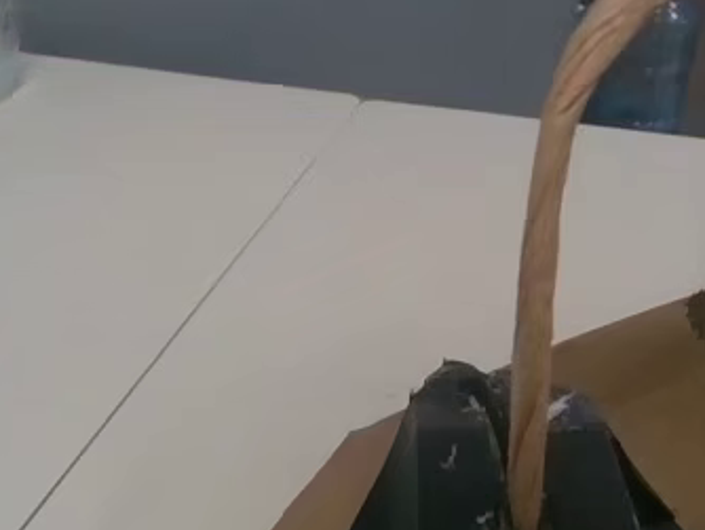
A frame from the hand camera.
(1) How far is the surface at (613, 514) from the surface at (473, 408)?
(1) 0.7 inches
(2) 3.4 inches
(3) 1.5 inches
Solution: 1
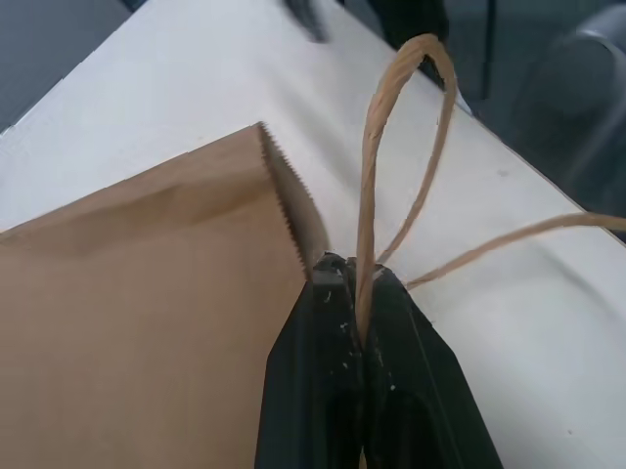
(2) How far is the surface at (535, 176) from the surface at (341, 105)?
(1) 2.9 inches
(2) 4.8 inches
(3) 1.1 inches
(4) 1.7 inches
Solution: 2
